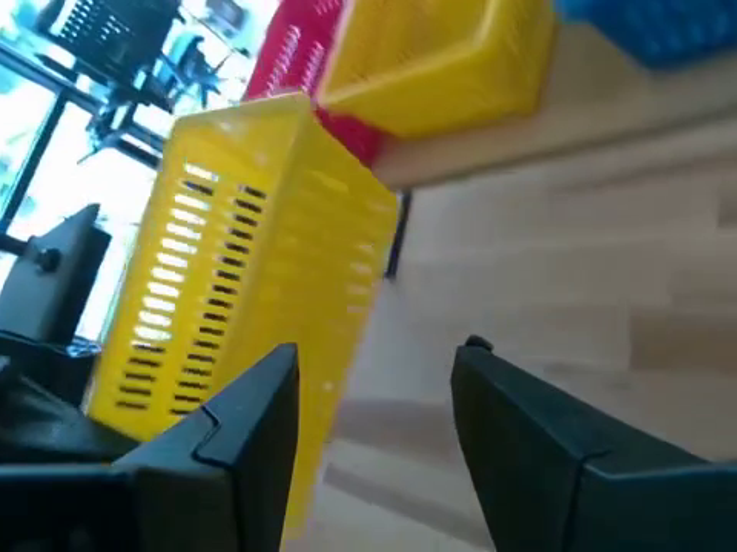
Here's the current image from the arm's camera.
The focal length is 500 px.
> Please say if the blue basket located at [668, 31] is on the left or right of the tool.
Right, as far as I can tell.
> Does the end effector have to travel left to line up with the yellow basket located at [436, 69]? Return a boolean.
False
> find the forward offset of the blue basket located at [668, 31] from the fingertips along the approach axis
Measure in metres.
0.113 m from the fingertips.
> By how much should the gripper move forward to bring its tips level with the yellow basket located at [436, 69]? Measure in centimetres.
The yellow basket located at [436, 69] is 14.3 cm ahead.
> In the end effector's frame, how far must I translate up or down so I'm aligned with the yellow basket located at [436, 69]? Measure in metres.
The TCP, moving up or down in gripper coordinates to center on the yellow basket located at [436, 69], needs to go 0.065 m up.
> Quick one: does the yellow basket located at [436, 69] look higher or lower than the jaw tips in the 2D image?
In the 2D image, the yellow basket located at [436, 69] appears higher than the jaw tips.
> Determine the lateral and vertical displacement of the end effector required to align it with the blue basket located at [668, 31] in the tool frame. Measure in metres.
In the gripper's own frame, pointing the fingers straight at the blue basket located at [668, 31] calls for a shift of 0.117 m right and 0.078 m up.
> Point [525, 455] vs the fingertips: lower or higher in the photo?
In the photo, point [525, 455] appears lower than the fingertips.
